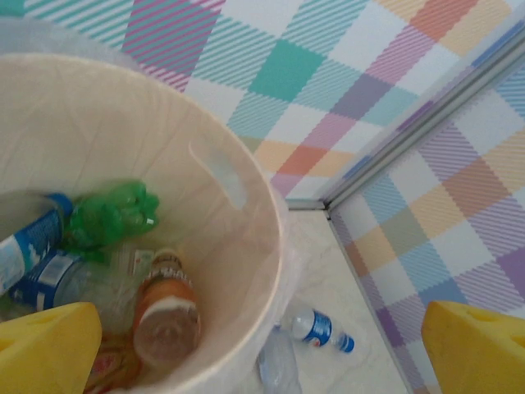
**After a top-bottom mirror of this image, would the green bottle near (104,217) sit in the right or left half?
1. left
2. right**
1

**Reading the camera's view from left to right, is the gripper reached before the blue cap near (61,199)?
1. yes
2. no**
2

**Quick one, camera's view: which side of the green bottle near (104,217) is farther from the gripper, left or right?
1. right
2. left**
2

